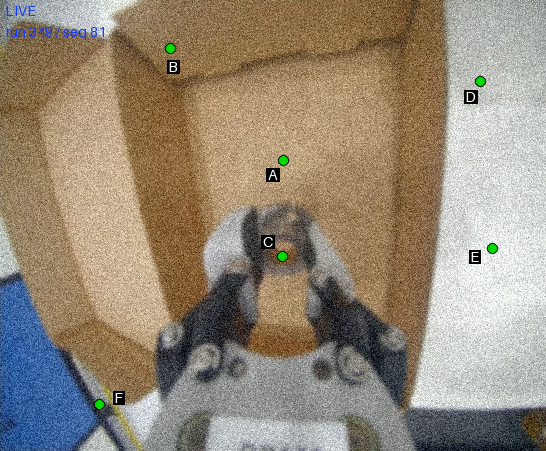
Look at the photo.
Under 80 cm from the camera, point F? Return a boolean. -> false
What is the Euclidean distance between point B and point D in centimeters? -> My estimate is 25.4 cm.
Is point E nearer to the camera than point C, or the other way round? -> Point C is nearer.
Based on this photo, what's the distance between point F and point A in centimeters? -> approx 247.8 cm
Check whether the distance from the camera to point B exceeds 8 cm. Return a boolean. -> true
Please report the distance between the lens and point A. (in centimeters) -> Approximately 19.3 cm.
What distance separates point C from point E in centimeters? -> approx 19.5 cm
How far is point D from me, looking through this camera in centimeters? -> Close to 13.9 cm.
